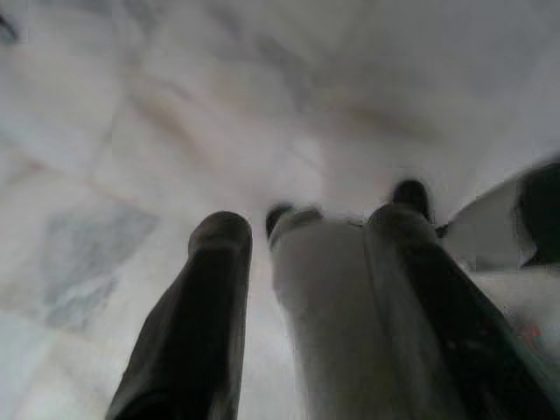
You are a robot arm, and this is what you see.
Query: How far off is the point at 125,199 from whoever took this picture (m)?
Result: 0.582 m
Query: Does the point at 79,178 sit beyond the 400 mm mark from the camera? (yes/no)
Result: Yes
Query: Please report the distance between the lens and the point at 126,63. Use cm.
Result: 56.8 cm
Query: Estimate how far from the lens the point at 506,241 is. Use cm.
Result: 33.1 cm
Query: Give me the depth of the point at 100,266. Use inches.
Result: 23.0 in
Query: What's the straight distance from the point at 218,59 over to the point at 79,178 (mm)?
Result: 297 mm
